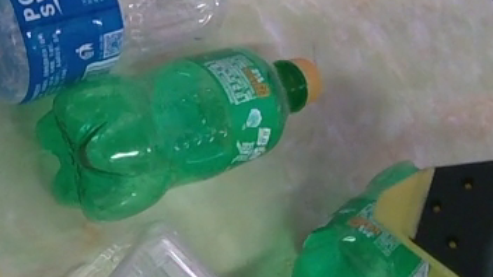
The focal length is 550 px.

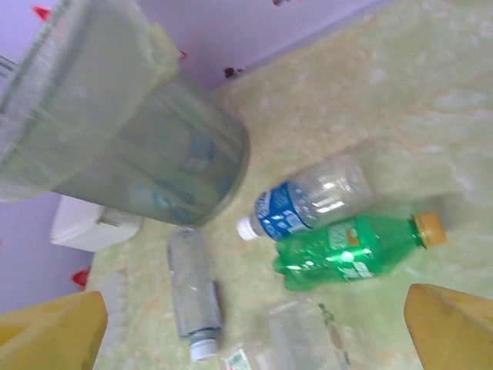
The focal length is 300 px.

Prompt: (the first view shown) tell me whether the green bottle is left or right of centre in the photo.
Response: left

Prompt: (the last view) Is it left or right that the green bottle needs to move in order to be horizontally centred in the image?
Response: left

